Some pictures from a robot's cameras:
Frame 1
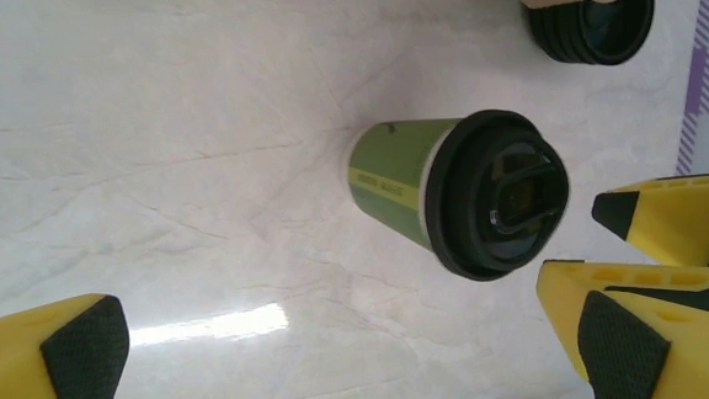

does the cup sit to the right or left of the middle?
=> right
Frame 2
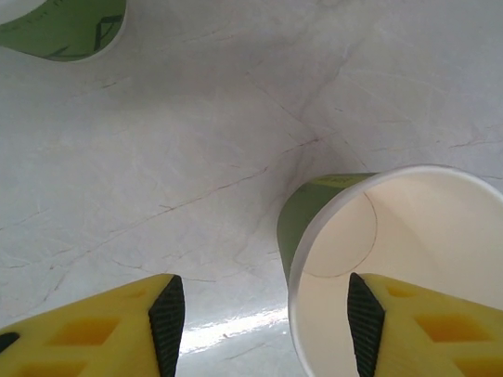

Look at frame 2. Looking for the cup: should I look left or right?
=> right
